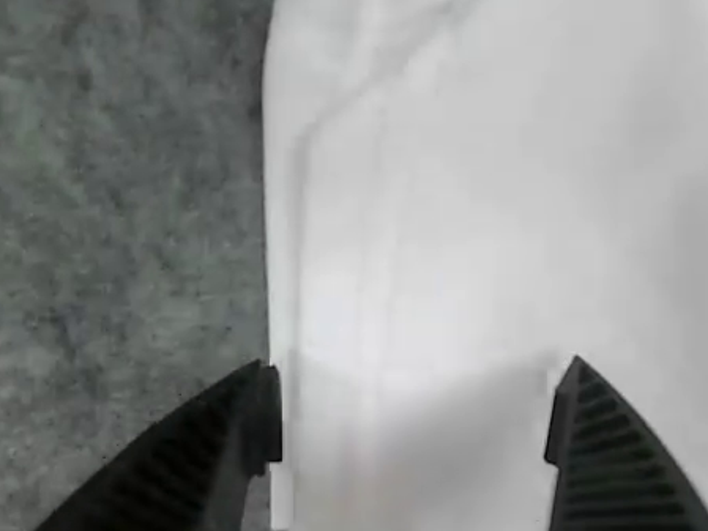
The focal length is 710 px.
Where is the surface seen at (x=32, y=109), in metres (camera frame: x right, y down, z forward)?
(-0.052, -0.025, 0.115)

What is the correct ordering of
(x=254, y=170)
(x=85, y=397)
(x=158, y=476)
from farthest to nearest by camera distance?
(x=85, y=397) > (x=254, y=170) > (x=158, y=476)

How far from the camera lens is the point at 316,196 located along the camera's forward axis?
0.398ft

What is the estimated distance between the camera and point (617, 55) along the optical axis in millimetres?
111

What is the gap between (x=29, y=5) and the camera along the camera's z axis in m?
0.108

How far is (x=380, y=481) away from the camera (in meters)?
0.151

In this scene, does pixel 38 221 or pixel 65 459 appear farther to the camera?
pixel 65 459

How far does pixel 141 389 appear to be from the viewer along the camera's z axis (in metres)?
0.140

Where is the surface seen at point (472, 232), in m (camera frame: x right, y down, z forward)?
(0.020, -0.006, 0.125)

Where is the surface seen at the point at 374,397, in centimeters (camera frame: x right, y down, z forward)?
(0.4, 2.6, 14.0)

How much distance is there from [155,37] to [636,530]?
0.095 metres

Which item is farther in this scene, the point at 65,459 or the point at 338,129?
the point at 65,459

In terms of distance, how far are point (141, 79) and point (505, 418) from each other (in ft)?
0.300

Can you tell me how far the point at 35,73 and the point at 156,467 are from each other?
6.4 centimetres

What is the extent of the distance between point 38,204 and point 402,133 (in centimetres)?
6.4

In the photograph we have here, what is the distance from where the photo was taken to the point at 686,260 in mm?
127

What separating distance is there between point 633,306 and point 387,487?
2.45 inches

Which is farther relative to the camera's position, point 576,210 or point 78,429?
point 78,429

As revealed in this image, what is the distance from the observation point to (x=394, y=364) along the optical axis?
0.137 meters

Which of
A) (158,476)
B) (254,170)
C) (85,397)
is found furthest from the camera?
(85,397)

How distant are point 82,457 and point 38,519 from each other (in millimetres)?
23

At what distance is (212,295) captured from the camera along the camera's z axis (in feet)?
0.429

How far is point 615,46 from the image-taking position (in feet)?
0.362
